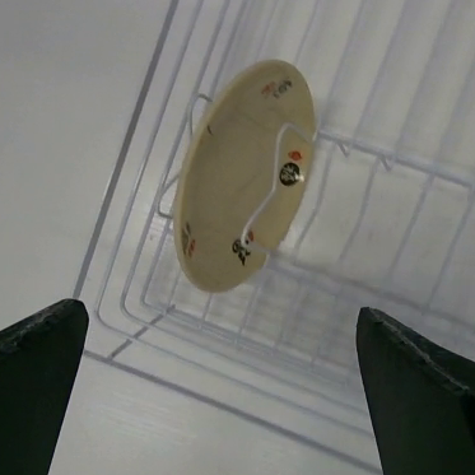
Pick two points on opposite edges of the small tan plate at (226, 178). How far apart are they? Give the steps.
Real span ≈ 14.8 cm
Edge pixels: (212, 292), (275, 60)
Span in the image = √((275 - 212)² + (292 - 60)²) = 240 px
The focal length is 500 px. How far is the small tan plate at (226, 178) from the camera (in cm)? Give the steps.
Distance = focal length × real span / span in the image = 500 × 14.8 / 240 = 30.8 cm
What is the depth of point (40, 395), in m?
0.118
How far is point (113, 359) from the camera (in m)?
0.424
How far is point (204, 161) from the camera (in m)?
0.287
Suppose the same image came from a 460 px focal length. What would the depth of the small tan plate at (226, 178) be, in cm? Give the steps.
Distance = focal length × real span / span in the image = 460 × 14.8 / 240 = 28.4 cm
